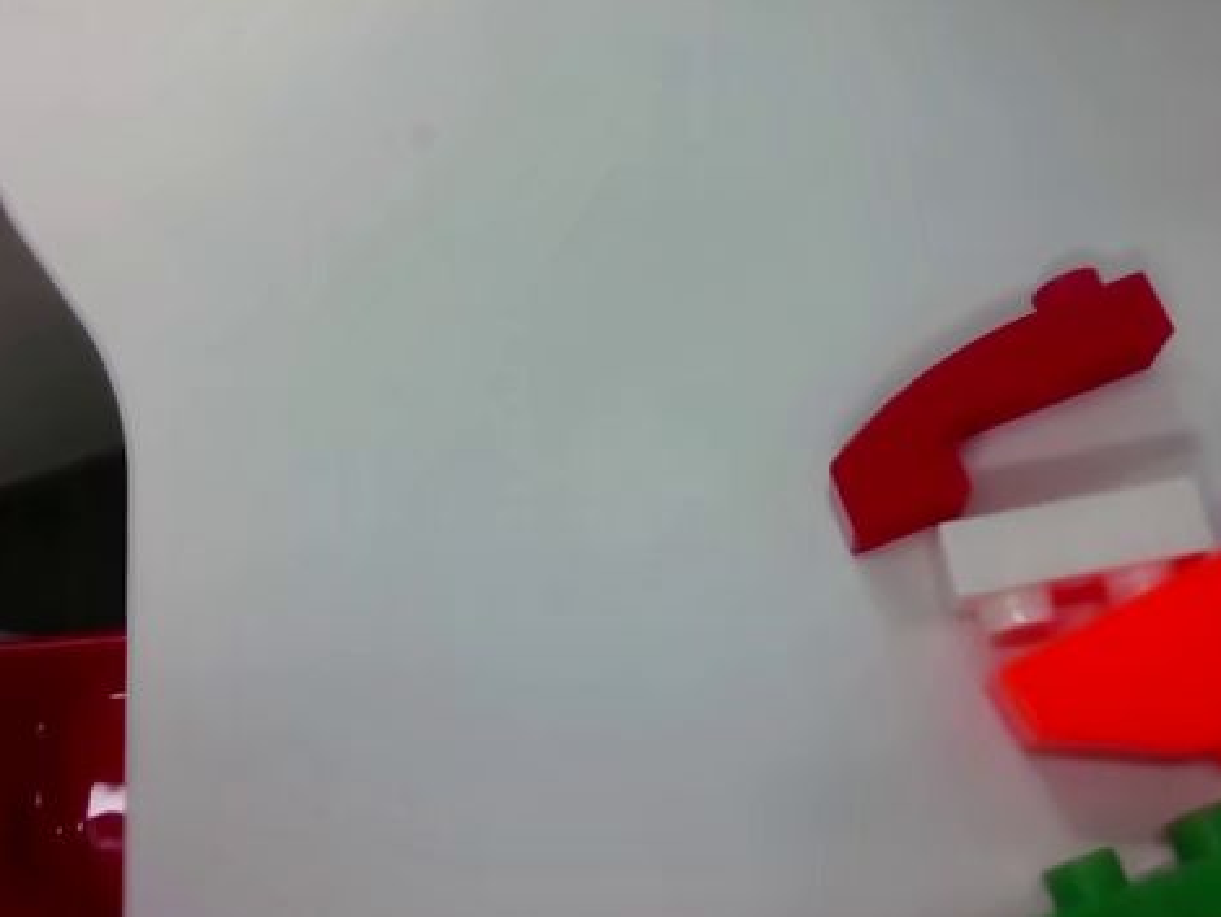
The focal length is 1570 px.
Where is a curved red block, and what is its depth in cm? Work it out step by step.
Location: (993, 411)
Opposite edges: (844, 519), (1149, 281)
Span in pixels = √((1149 - 844)² + (519 - 281)²) = 387 px
Real span ≈ 4.9 cm
Distance from the camera = focal length · real span / span in pixels = 1570 · 4.9 / 387 = 19.9 cm
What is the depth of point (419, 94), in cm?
23.5
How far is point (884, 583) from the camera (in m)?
0.207
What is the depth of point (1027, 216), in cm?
22.0
